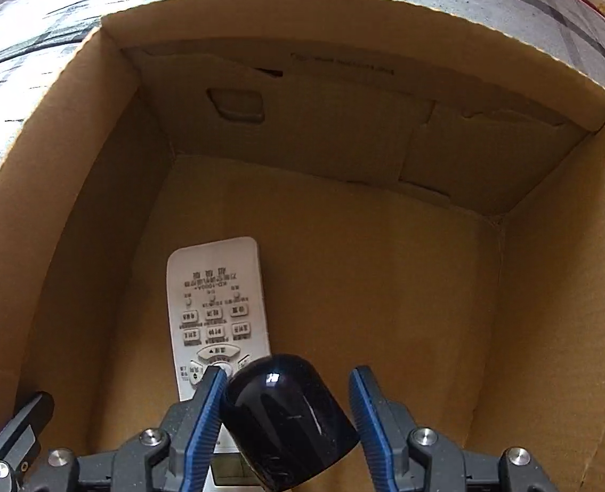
**Question:** I want to know how far the spot at pixel (240,152) is from the camera.
[A] 185 mm
[B] 125 mm
**Answer:** [A] 185 mm

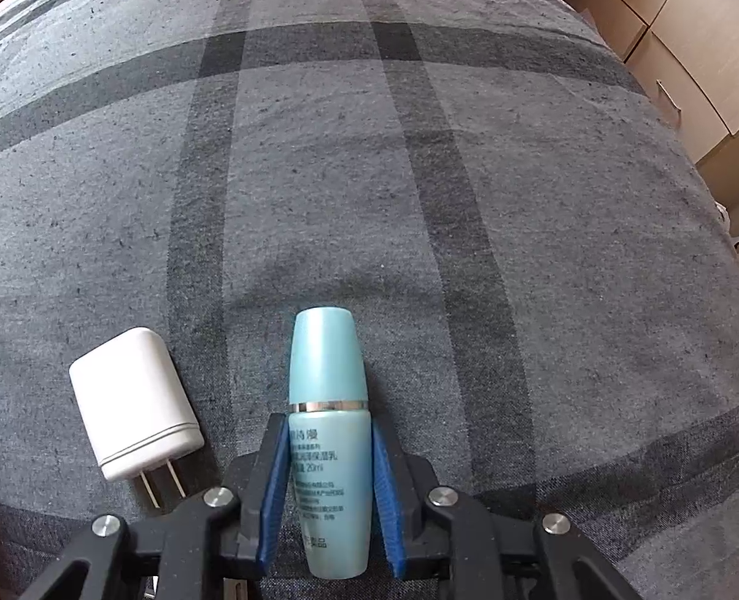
**Question:** I want to know how far the spot at pixel (346,438) is from the camera.
[A] 184 mm
[B] 105 mm
[C] 60 mm
**Answer:** [B] 105 mm

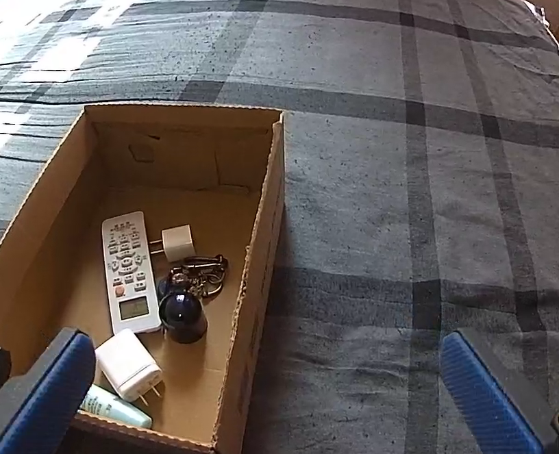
**Question:** I want to know how far the spot at pixel (216,153) is from the camera.
[A] 306 mm
[B] 840 mm
[C] 600 mm
[D] 428 mm
**Answer:** [D] 428 mm

